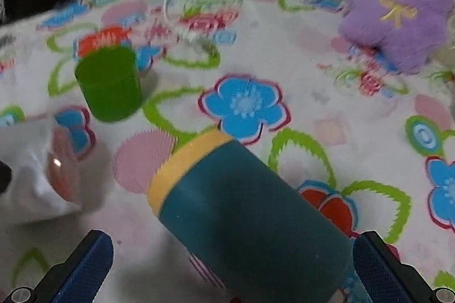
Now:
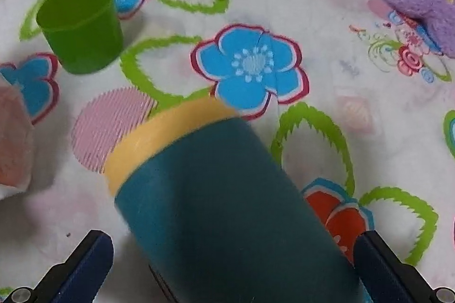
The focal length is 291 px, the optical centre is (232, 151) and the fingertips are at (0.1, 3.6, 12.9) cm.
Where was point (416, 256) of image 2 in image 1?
[396, 230]
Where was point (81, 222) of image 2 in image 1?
[129, 232]
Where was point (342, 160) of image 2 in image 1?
[323, 165]
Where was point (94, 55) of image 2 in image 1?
[122, 106]
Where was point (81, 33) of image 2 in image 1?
[112, 88]
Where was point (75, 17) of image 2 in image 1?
[107, 75]
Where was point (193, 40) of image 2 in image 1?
[198, 90]
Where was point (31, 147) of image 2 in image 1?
[78, 179]
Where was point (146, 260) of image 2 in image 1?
[187, 255]
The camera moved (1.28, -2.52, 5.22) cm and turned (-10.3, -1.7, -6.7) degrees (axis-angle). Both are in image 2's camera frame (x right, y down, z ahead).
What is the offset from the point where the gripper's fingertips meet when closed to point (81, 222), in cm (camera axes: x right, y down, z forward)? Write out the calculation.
Same point in image 1: (129, 232)
Lens distortion: large, but it mostly cancels out here
Without the rotation = (129, 232) rotated by (10.3, 1.7, 6.7) degrees = (136, 166)
Shift in y = 166 − 222 = -56 px
Pixels from centre = 166 − 151 = 15 px
Depth = (focal length × move down − pixels from centre × move ahead) ÷ shift = (291 × (-2.52) − 15 × 5.22) ÷ (-56) = (-733.32 − 78.3) ÷ (-56) = -811.62 ÷ (-56) = 14.5 cm
Right of the camera ≈ -8.5 cm
Down from the camera ≈ 4.0 cm
From the fingertips = (right, down, depth) − fingertips = (-8.5, 4.0, 14.5) − (0.1, 3.6, 12.9) = (-8.6, 0.4, 1.6) cm
Between the fingers? no
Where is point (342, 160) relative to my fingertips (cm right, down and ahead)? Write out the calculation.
Same point in image 1: (323, 165)
Lens distortion: small
Without the rotation = (323, 165) rotated by (10.3, 1.7, 6.7) degrees = (334, 124)
Shift in y = 124 − 160 = -36 px
Pixels from centre = 124 − 151 = -27 px
Depth = (focal length × move down − pixels from centre × move ahead) ÷ shift = (291 × (-2.52) − (-27) × 5.22) ÷ (-36) = (-733.32 − (-140.94)) ÷ (-36) = -592.38 ÷ (-36) = 16.5 cm
Right of the camera ≈ 6.5 cm
Down from the camera ≈ 0.5 cm
From the fingertips = (right, down, depth) − fingertips = (6.5, 0.5, 16.5) − (0.1, 3.6, 12.9) = (6.4, -3.1, 3.6) cm
Between the fingers? no
